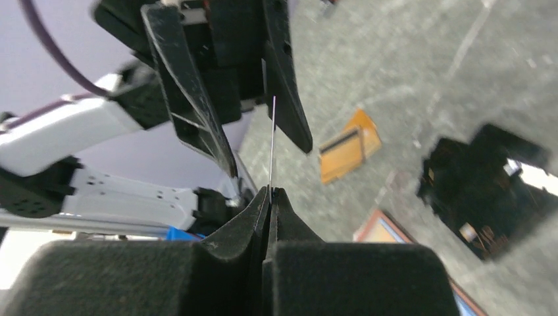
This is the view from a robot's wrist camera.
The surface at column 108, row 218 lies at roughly 784 mm from the camera.
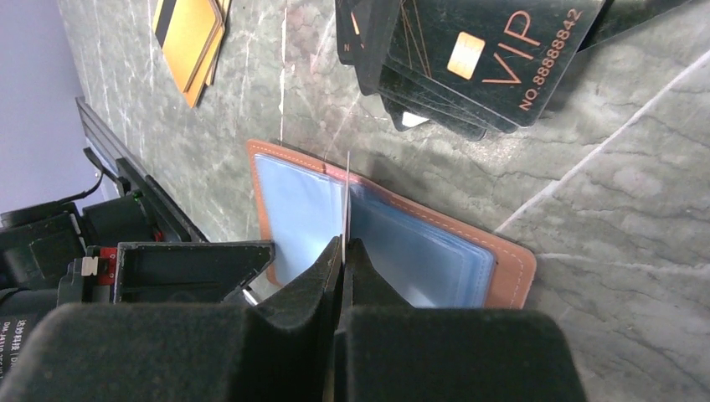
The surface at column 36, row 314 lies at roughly 181 mm from the camera.
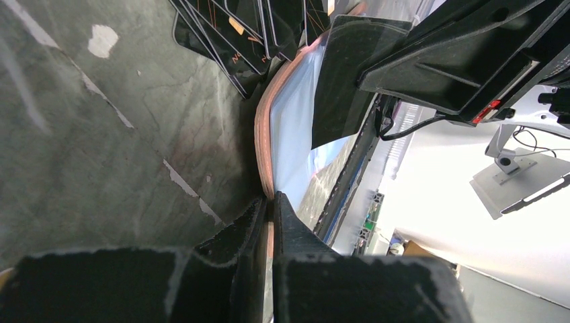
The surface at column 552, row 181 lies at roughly 616 mm from the camera.
